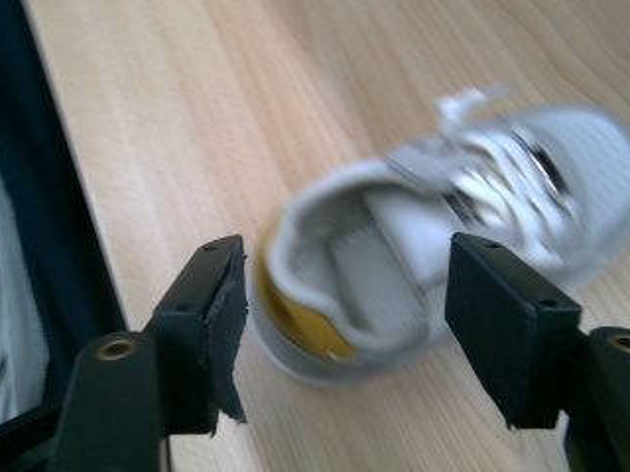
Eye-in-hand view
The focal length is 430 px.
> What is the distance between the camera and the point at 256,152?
About 7.6 inches.
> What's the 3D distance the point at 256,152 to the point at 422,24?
About 4.3 inches.
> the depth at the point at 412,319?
About 6.5 inches.
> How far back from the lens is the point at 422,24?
About 8.5 inches.
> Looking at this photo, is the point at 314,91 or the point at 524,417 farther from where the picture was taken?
The point at 314,91.
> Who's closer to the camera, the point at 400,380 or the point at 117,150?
The point at 400,380.
